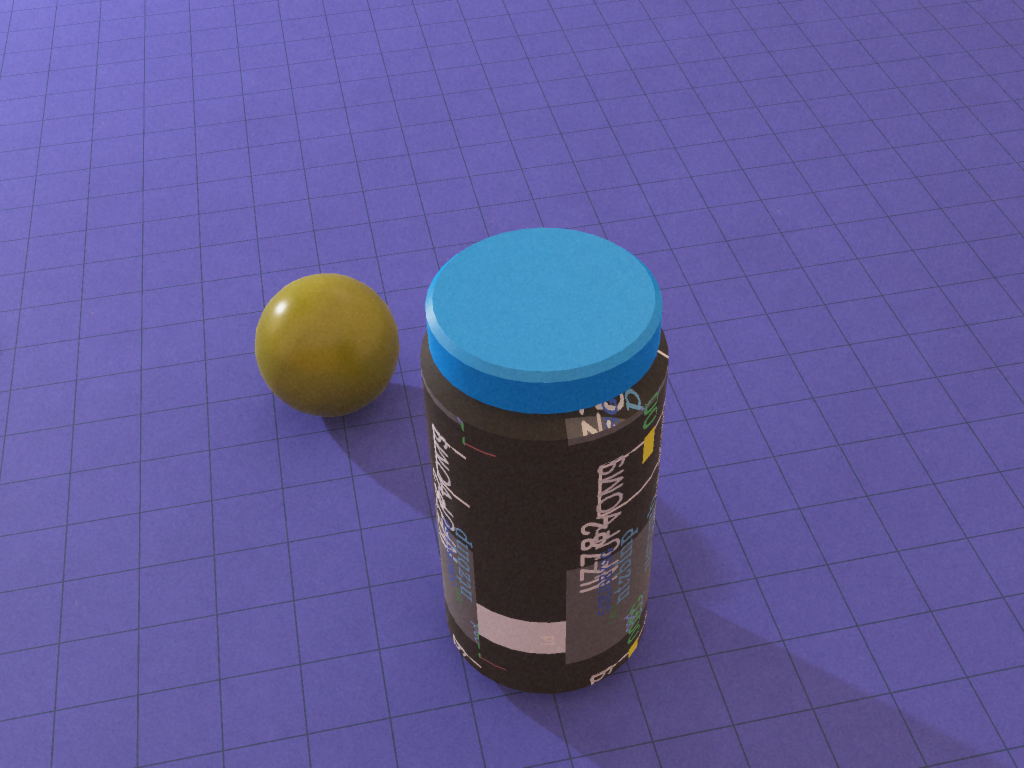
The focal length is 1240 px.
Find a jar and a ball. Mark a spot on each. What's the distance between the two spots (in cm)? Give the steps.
Jar: at (545, 452), depth ≈ 32.0 cm
Ball: at (327, 345), depth ≈ 46.2 cm
Difference in the image plane ≈ 8.4 cm
Depth difference = 46.2 - 32.0 = 14.2 cm
Distance = √(difference in the image plane² + depth difference²) = √(8.4² + 14.2²) = 16.5 cm
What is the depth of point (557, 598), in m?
0.364
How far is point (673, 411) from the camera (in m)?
0.498
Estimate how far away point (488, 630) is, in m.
0.384
